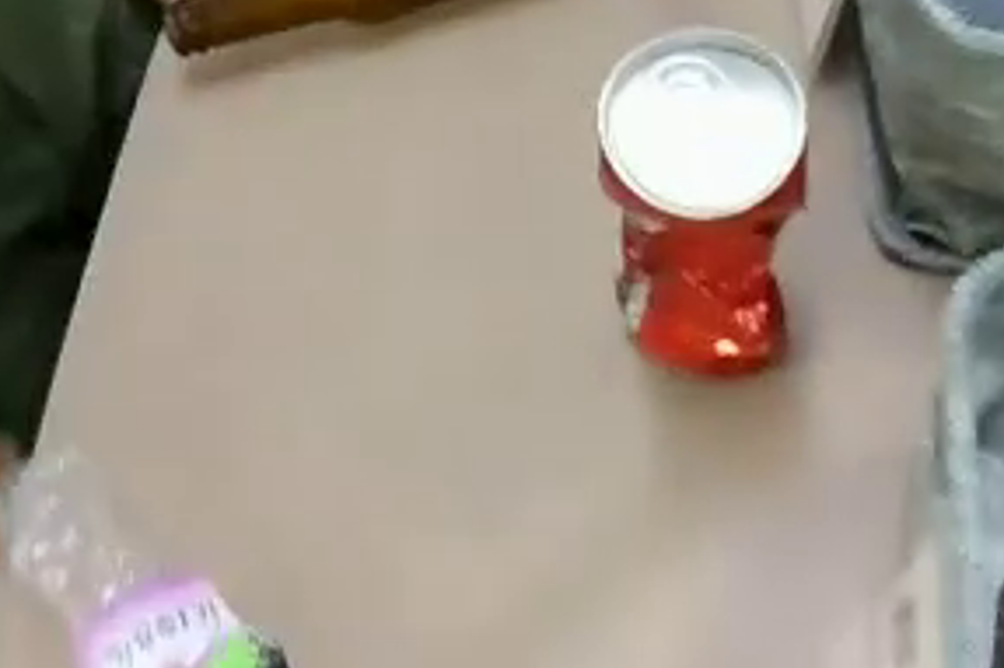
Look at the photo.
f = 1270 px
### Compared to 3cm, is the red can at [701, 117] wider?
yes

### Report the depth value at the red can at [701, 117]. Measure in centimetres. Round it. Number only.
31

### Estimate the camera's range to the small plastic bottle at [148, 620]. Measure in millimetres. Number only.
360

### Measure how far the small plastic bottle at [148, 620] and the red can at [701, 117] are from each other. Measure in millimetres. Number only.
211

